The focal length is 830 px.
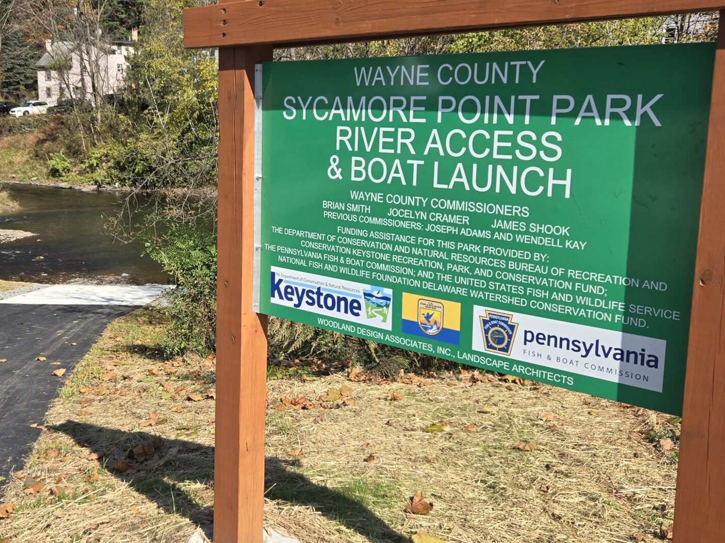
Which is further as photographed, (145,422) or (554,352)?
(145,422)

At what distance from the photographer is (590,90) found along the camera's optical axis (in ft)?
8.54

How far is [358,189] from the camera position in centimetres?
323

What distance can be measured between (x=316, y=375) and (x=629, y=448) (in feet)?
11.1

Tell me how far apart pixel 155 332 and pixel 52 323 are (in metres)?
1.84

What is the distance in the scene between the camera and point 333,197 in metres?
3.33

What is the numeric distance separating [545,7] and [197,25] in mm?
1611

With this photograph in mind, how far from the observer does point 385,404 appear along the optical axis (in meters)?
6.50

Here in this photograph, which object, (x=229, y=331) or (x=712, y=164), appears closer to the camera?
(x=712, y=164)

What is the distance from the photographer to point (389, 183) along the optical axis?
314 centimetres

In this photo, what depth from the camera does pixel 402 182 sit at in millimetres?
3090

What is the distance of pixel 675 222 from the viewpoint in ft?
8.21

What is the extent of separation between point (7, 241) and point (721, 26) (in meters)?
27.5

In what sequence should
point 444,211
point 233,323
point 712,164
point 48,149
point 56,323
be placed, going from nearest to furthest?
point 712,164 → point 444,211 → point 233,323 → point 56,323 → point 48,149

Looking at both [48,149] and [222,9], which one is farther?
[48,149]

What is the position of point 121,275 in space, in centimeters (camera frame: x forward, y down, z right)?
(2101, 10, -625)

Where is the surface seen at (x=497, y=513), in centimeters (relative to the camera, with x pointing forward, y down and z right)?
(439, 123, 67)

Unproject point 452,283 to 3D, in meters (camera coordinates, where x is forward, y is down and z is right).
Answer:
(2.96, 0.04, 0.30)

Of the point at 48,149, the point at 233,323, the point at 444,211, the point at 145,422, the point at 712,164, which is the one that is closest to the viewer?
the point at 712,164

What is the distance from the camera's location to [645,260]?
2.56 m

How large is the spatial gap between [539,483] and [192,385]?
3.63 metres

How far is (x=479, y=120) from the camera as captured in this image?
2.84 meters

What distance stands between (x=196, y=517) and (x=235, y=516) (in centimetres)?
63
